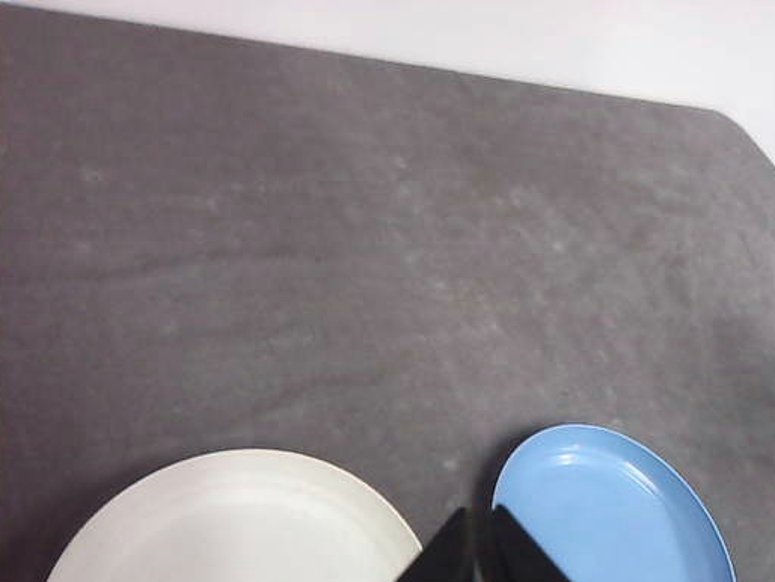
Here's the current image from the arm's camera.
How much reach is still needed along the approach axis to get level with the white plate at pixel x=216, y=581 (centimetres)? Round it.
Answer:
21 cm
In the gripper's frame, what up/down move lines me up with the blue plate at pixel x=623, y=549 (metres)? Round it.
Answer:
down 0.23 m
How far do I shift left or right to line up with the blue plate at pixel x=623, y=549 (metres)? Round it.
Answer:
right 0.10 m
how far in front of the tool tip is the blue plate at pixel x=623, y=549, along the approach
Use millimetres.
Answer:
319 mm
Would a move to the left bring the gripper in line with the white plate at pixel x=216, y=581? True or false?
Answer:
true
